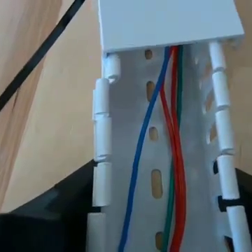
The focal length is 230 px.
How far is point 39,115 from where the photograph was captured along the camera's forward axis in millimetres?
132

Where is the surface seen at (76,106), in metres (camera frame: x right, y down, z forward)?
(-0.028, -0.011, 0.131)

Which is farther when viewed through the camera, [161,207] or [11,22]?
[11,22]

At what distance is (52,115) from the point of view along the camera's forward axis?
13.1cm

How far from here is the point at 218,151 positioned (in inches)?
3.13

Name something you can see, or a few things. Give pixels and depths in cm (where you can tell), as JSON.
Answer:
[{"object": "white slotted duct", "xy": [119, 133], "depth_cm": 11.7}, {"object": "cables", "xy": [175, 141]}]

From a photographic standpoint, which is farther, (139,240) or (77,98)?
(77,98)

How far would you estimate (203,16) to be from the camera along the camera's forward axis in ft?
0.291

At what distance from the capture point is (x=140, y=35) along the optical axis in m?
0.087

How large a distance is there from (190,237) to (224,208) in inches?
1.11

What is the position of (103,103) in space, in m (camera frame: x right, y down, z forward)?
(-0.008, -0.008, 0.082)

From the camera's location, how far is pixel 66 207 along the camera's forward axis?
0.062 meters

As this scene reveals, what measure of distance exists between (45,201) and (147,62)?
0.090 metres

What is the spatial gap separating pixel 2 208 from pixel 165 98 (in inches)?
4.06

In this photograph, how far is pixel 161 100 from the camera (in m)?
0.119

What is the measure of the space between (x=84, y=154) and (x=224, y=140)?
2.90 inches

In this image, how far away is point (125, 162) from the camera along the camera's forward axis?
113mm

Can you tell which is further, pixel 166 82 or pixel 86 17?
pixel 86 17
